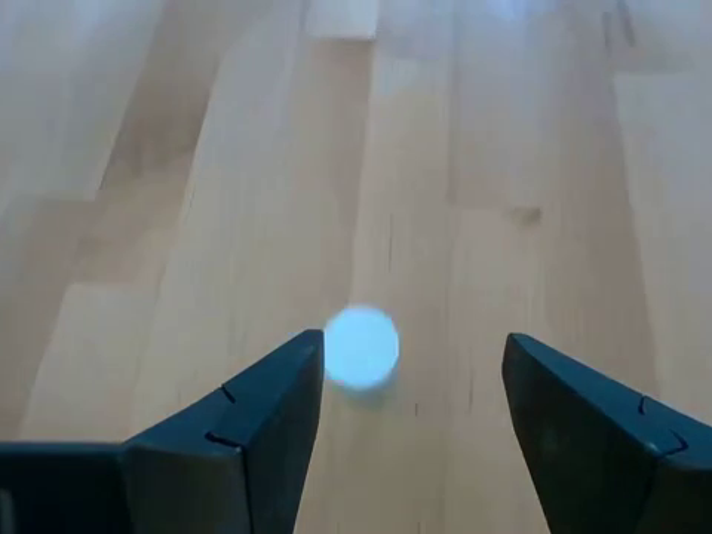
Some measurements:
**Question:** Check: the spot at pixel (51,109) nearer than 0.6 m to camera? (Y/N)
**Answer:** Y

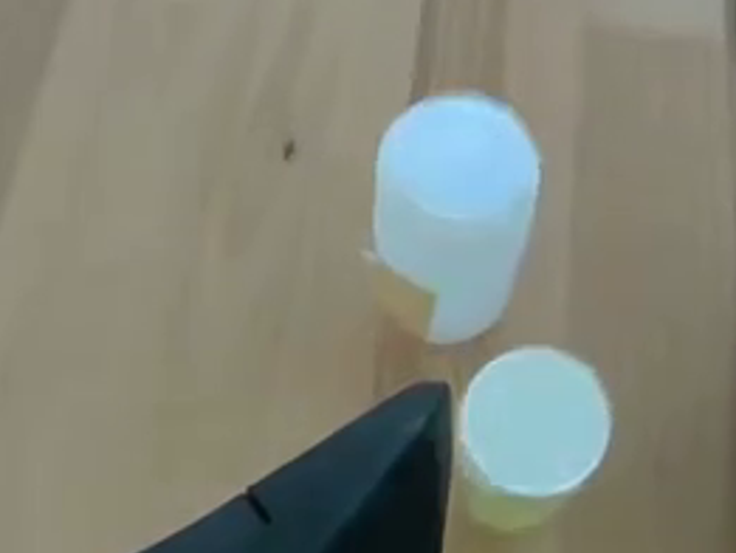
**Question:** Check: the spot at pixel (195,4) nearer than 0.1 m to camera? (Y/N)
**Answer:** N

